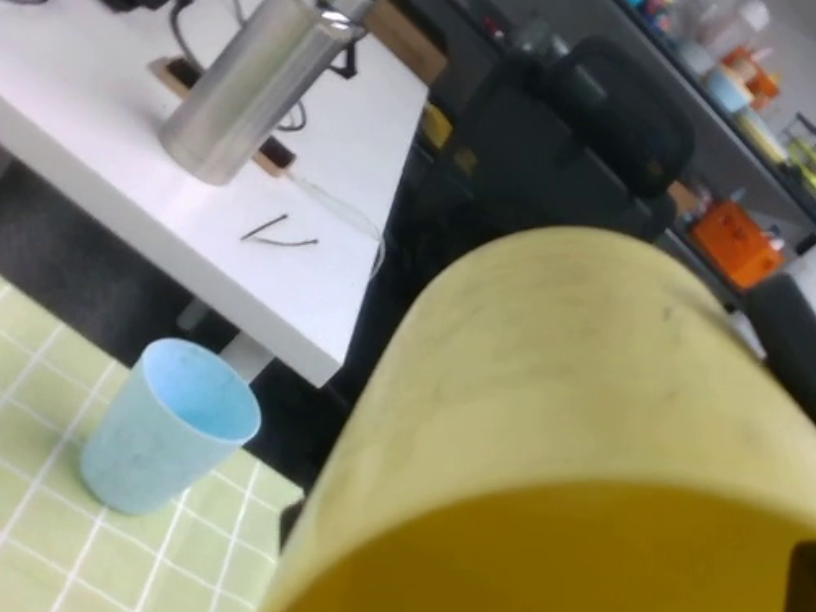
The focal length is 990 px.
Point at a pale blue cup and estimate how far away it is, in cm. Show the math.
Location: (162, 428)
Endpoints: (121, 389), (205, 473)
Size in pixels = sqrt((205 - 121)**2 + (473 - 389)**2) = 119 px
Real size ~ 8.7 cm
Depth = focal length * real size / size in pixels = 990 * 8.7 / 119 = 72.4 cm
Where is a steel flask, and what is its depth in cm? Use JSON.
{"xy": [260, 69], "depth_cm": 105.8}
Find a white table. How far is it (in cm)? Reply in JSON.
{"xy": [123, 159], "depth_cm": 103.7}
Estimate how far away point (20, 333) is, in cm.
82.0
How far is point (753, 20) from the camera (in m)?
2.932
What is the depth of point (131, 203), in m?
0.987
